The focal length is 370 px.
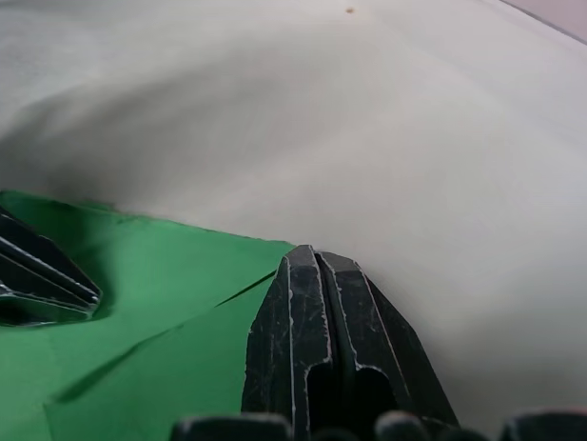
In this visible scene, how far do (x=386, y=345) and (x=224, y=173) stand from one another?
3.33 inches

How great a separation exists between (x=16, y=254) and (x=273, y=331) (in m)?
0.07

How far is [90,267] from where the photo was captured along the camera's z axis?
0.349 ft

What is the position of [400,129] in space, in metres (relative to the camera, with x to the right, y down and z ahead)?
(0.039, -0.034, 0.137)

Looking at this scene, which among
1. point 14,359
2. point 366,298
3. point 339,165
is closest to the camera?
point 366,298

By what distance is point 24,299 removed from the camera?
9.0cm

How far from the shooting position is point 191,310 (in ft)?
0.32

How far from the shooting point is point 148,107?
5.91 inches

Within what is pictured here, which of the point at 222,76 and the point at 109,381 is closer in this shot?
the point at 109,381

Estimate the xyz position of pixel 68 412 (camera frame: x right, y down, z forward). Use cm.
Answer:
(-5.2, 4.5, 8.6)

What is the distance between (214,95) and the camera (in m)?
0.15

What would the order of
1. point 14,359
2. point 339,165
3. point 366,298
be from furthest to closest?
1. point 339,165
2. point 14,359
3. point 366,298

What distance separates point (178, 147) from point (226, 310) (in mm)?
69

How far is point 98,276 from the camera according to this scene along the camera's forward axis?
10.6cm

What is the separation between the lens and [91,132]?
143 mm

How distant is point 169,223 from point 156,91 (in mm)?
71

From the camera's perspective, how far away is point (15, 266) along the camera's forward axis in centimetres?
8.9

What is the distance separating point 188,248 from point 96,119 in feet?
0.26

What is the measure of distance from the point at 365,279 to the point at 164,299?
0.06 m

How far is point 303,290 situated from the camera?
0.234 ft

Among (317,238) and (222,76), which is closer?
(317,238)

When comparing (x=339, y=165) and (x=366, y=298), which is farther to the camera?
(x=339, y=165)

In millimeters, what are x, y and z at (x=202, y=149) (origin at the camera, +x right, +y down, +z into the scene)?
(-33, -26, 135)
